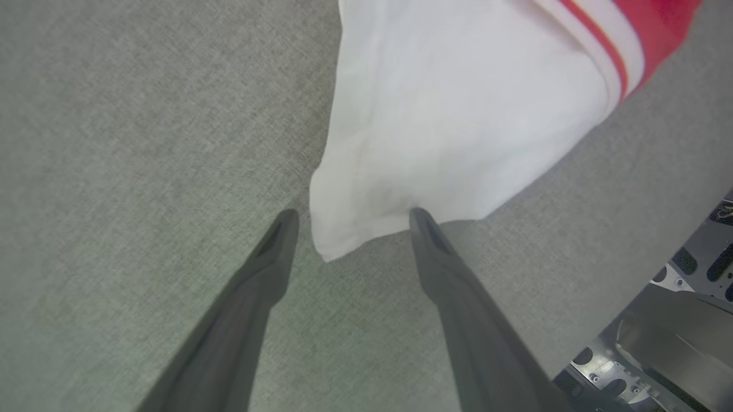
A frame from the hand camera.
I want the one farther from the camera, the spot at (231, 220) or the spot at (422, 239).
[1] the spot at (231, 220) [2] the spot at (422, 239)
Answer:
1
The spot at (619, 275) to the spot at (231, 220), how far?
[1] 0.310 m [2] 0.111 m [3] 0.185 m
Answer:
3
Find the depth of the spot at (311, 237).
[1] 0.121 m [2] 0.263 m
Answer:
1
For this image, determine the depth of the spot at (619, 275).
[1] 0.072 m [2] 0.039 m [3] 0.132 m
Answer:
3
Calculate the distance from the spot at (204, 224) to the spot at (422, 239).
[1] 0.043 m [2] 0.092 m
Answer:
2
